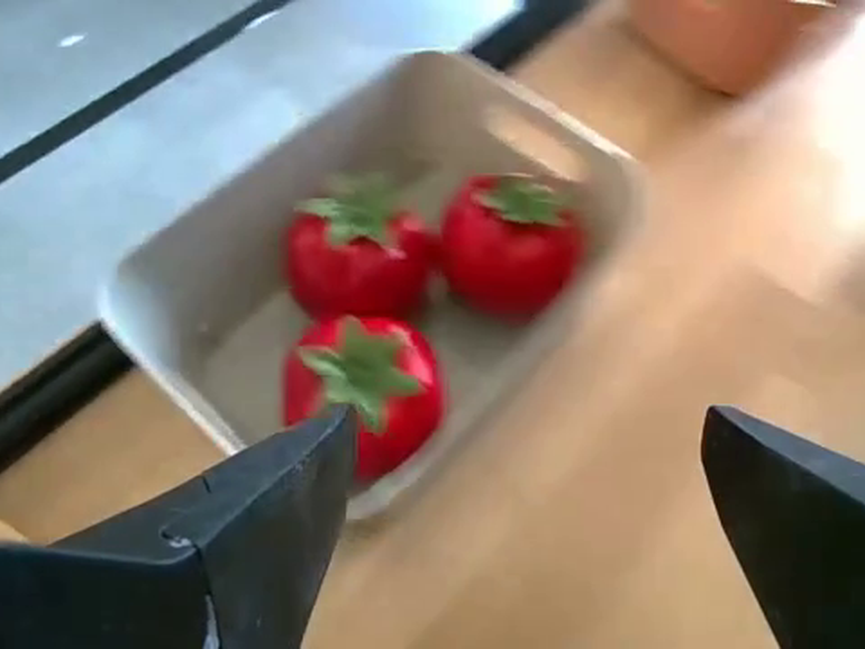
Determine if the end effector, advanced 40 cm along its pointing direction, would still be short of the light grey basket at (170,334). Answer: no
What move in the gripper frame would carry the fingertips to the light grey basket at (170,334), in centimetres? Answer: left 15.7 cm / down 4.0 cm / forward 16.0 cm
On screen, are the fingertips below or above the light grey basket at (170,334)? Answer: below
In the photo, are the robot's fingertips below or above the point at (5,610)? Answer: above
